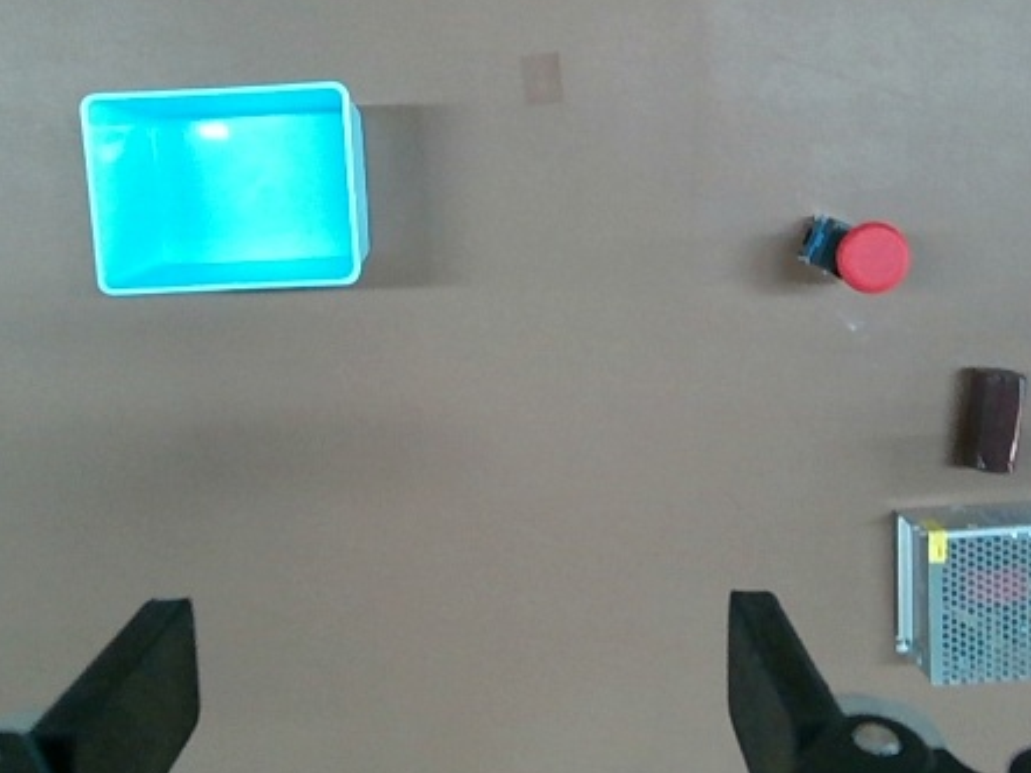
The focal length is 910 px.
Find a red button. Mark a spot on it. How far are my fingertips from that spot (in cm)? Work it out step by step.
Where the fingertips would meet: pixel (467, 616), depth ≈ 16.4 cm
Red button: pixel (871, 252), depth ≈ 48.7 cm
Ahead = object depth − fingertip depth = 48.7 − 16.4 = 32.3 cm
Right of the fingertips ≈ 19.8 cm
Down from the fingertips ≈ -7.5 cm
Distance = √(ahead² + right² + down²) = √(32.3² + 19.8² + (-7.5)²) = 38.6 cm
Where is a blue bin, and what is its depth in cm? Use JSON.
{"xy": [229, 185], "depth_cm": 56.2}
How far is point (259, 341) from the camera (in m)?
0.57
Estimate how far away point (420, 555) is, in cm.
58.9
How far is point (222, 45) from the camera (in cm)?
54.5
